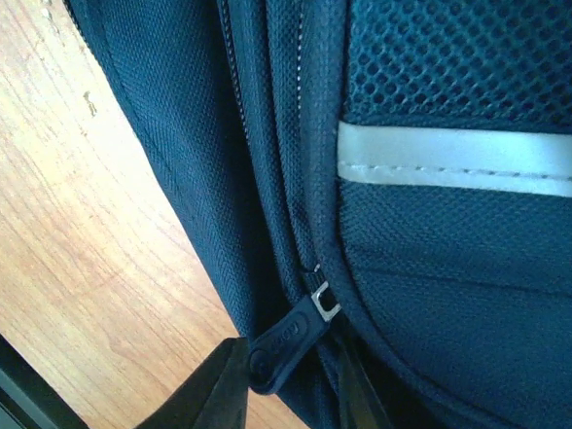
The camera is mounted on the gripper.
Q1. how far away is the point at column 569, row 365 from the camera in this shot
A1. Close to 7.1 cm.

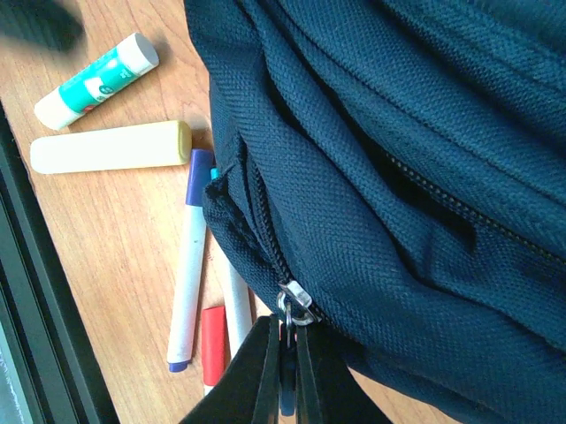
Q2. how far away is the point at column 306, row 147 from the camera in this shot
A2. Close to 8.1 cm.

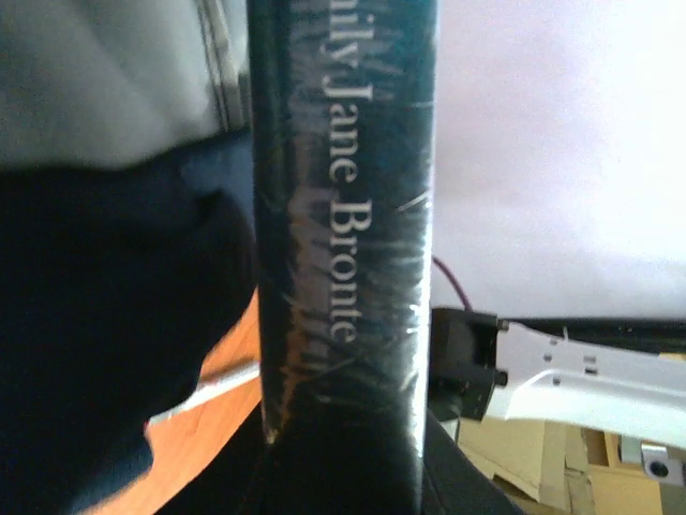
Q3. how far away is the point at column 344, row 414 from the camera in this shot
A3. Close to 5.0 cm.

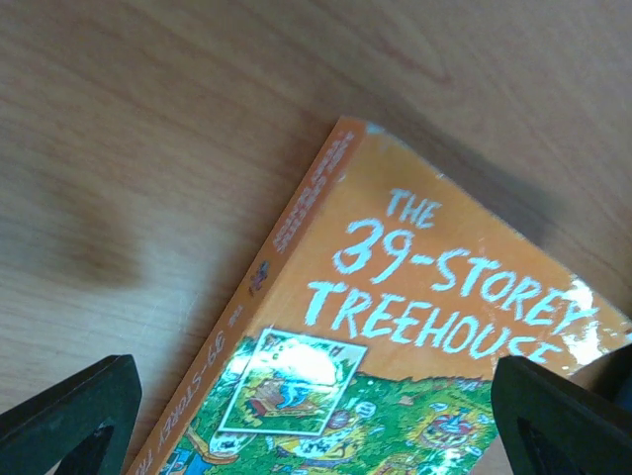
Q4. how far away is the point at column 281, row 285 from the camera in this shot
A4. Close to 11.0 cm.

